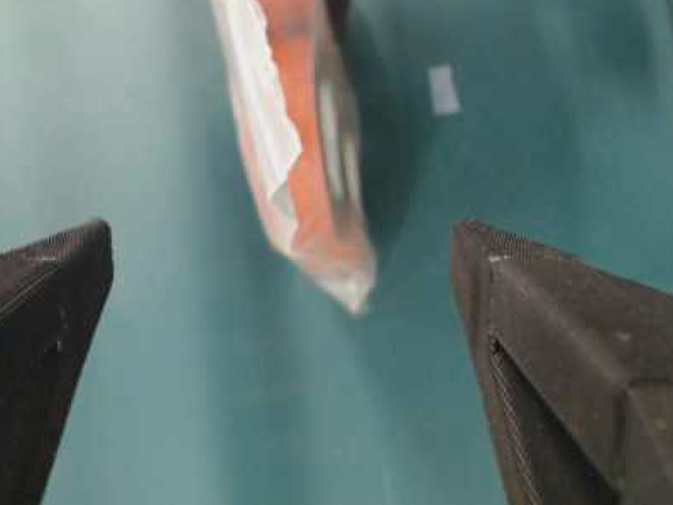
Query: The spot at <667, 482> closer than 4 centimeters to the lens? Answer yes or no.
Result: No.
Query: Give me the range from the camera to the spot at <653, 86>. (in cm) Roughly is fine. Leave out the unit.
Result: 40
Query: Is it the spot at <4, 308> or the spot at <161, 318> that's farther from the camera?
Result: spot at <161, 318>
